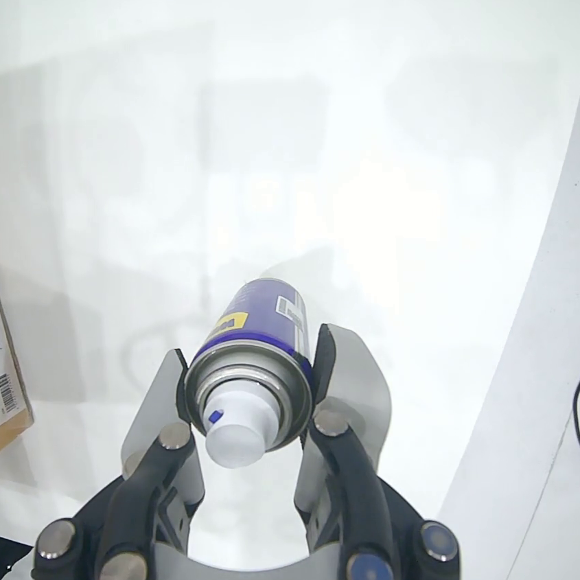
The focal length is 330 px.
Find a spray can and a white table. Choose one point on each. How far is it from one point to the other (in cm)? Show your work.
Spray can: pixel (263, 317), depth ≈ 11.9 cm
White table: pixel (314, 146), depth ≈ 17.3 cm
Gap across the image ≈ 9.8 cm
Depth gap = 17.3 - 11.9 = 5.4 cm
Total distance = sqrt(gap across the image^2 + depth gap^2) = sqrt(9.8^2 + 5.4^2) = 11.2 cm
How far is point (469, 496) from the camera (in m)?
0.957
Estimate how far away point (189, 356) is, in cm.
23.9
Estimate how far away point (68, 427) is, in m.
0.288
